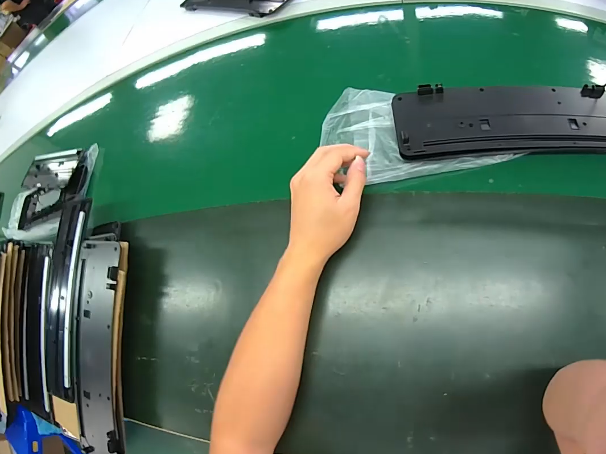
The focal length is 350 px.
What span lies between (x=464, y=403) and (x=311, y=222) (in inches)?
10.42

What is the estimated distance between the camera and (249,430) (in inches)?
12.19

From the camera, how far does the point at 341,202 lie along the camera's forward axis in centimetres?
37.5

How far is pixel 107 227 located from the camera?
554 millimetres

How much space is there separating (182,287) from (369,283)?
273 mm

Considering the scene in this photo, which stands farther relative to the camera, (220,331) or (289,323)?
(220,331)

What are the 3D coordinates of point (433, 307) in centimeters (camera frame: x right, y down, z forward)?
(14.5, 8.9, 36.6)

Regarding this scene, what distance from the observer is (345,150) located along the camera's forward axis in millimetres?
394

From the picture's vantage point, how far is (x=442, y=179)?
416 millimetres

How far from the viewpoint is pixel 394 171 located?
17.05 inches

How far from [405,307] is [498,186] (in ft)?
0.643

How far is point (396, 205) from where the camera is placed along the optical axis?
16.21 inches

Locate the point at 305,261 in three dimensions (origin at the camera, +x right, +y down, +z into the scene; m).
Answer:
(0.003, 0.037, 0.371)

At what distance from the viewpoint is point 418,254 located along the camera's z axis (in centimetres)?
38.6

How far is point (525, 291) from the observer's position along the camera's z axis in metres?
0.333

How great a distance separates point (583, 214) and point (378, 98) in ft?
1.052

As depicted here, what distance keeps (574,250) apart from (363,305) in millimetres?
268

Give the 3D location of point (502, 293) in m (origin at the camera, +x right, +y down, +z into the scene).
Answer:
(0.225, 0.070, 0.343)

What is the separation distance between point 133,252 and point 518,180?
58.0cm
